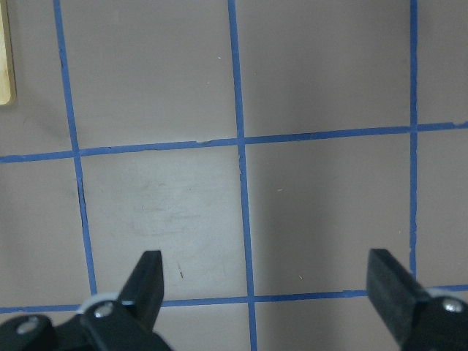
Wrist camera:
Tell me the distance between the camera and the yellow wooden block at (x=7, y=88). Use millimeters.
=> ~471 mm
